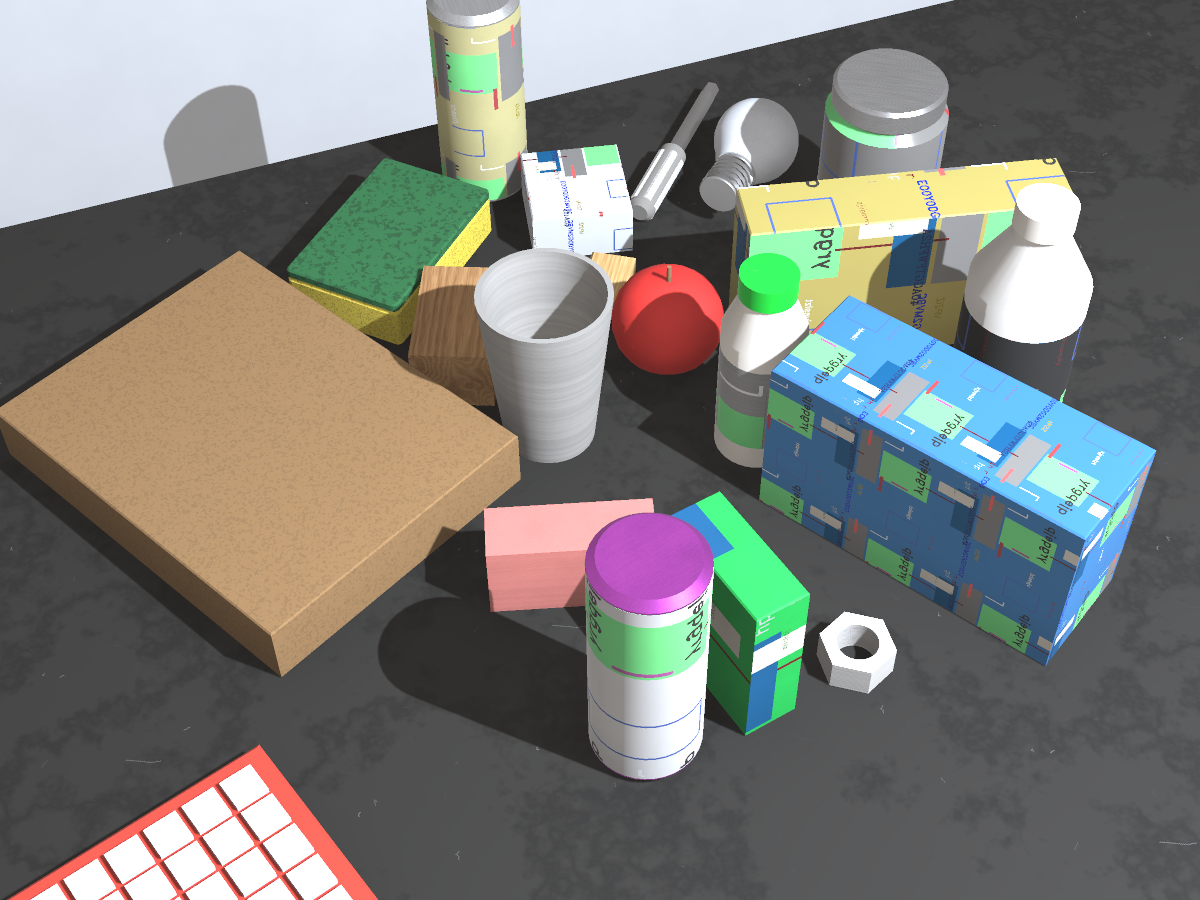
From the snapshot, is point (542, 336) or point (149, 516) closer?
point (149, 516)

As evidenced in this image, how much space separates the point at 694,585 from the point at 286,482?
261 mm

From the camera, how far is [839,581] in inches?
34.24

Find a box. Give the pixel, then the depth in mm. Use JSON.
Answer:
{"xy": [950, 475], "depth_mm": 795}

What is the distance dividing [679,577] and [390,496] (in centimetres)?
21.2

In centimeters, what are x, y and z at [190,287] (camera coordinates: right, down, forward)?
(-22.8, -9.0, 96.7)

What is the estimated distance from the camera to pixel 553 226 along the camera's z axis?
1013 millimetres

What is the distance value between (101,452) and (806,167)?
1.537ft

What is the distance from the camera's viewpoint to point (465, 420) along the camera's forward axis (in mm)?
898

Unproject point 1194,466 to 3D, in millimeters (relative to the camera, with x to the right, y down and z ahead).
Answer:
(314, 9, 919)

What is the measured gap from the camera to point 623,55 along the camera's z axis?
1444 millimetres

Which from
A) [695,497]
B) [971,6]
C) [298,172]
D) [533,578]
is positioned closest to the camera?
[533,578]

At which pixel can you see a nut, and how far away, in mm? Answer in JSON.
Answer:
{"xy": [862, 637], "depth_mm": 837}

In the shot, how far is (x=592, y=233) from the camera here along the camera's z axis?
1.02 metres

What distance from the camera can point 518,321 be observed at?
91.2 cm

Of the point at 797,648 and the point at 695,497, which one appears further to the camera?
the point at 695,497

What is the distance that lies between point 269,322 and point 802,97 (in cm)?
39.9

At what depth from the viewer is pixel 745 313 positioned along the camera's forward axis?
855mm

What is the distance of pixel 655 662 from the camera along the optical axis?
0.72 metres
